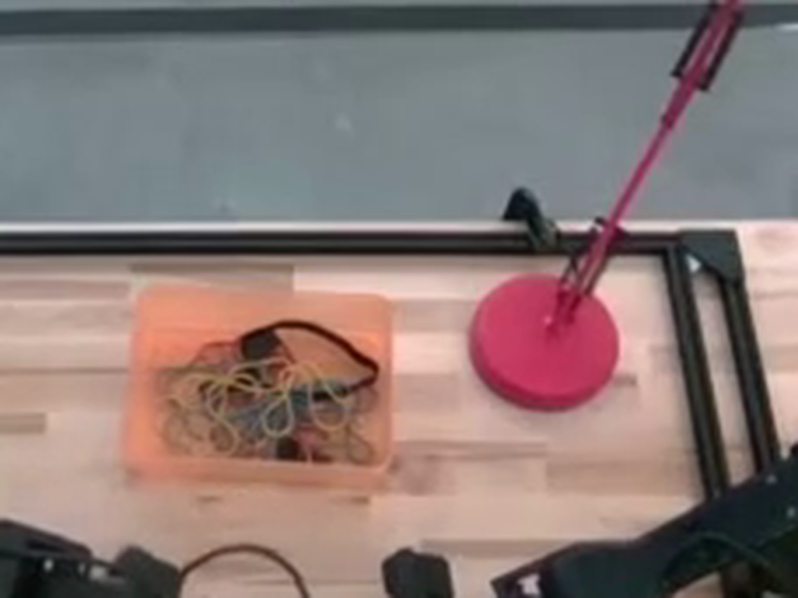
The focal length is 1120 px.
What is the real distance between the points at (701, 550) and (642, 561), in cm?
4.0
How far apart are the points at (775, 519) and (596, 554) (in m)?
0.117
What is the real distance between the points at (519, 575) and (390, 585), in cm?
15.1
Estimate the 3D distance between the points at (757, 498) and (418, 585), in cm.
29.2
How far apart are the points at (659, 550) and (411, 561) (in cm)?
22.9
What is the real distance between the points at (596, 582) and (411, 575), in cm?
18.6
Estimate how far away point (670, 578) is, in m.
0.727
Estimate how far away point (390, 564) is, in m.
0.919
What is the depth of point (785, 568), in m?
0.892
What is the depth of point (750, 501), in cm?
69.7
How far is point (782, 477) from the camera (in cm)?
68.5
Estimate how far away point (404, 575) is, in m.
0.910
